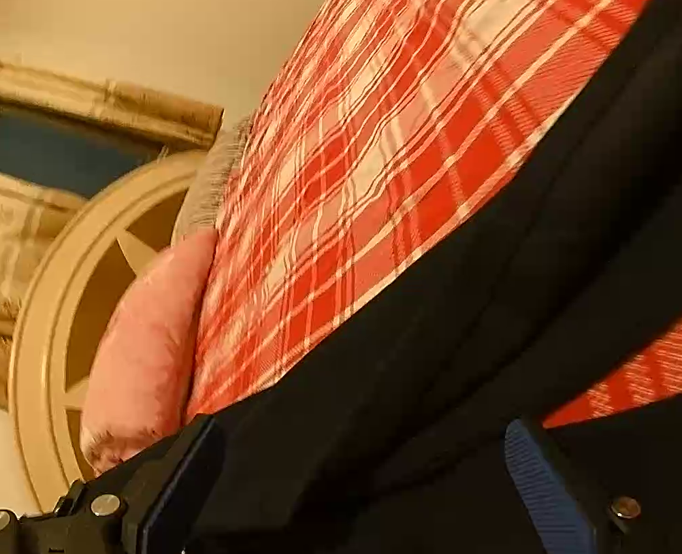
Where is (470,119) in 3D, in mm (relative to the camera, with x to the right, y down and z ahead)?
(67, -85, 204)

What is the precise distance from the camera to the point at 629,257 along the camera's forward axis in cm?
9.8

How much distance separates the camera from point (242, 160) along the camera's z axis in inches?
45.54

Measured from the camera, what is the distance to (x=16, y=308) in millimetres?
1066

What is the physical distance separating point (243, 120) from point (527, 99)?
133.0 centimetres

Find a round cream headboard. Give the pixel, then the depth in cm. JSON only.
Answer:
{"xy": [59, 301], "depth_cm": 112.0}

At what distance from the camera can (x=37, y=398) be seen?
939 mm

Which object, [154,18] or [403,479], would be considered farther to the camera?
[154,18]

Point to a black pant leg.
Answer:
(562, 218)

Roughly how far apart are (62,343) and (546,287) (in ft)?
4.377

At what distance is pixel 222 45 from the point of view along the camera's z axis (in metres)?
1.631

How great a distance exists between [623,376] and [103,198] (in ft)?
5.442

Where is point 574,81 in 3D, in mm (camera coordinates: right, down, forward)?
(92, -81, 136)

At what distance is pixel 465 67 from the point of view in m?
0.223

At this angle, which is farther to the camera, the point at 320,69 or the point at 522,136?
the point at 320,69

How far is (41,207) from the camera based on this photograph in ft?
4.223

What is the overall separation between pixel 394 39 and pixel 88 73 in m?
1.911

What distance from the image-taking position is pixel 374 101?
359 millimetres

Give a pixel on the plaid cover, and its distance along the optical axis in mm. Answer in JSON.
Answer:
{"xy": [426, 75], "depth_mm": 274}

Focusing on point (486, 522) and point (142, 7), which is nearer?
point (486, 522)
